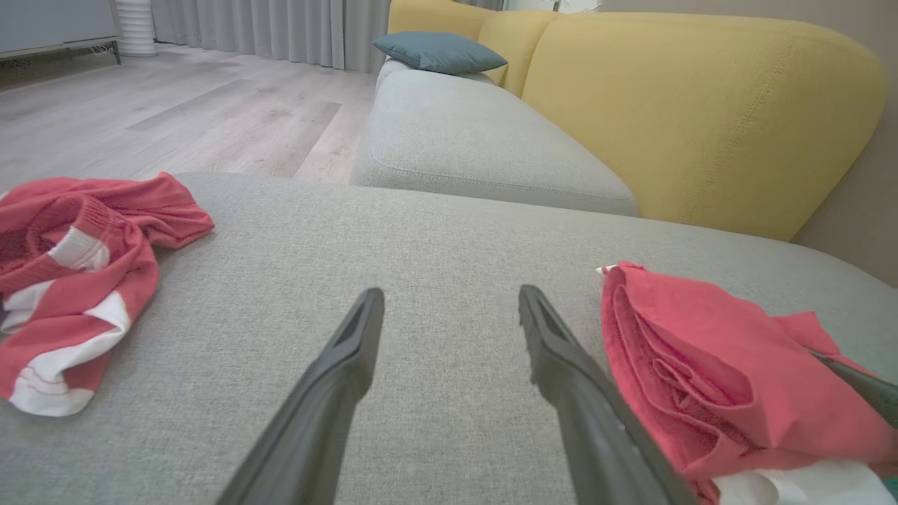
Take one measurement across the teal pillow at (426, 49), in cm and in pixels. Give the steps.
Real size: about 66.3 cm
Edge pixels: (373, 40), (507, 63)
Apparent size = sqrt((507 - 373)^2 + (63 - 40)^2) = 136 px
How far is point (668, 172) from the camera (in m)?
0.665
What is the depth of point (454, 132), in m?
0.686
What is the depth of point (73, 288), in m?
0.177
